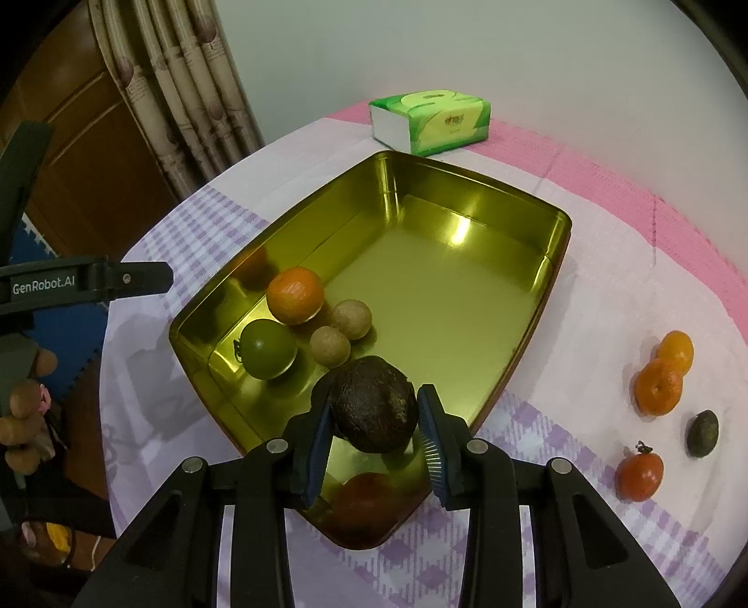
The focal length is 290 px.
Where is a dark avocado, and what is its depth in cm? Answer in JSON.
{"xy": [374, 404], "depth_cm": 10.0}
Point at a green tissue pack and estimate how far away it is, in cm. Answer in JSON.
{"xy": [430, 121], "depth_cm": 26.6}
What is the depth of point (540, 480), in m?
0.06
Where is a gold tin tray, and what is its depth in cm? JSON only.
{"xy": [467, 290], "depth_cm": 19.2}
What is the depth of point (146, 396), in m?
0.18
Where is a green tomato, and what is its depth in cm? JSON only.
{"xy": [269, 348], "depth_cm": 15.6}
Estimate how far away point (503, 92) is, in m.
0.32
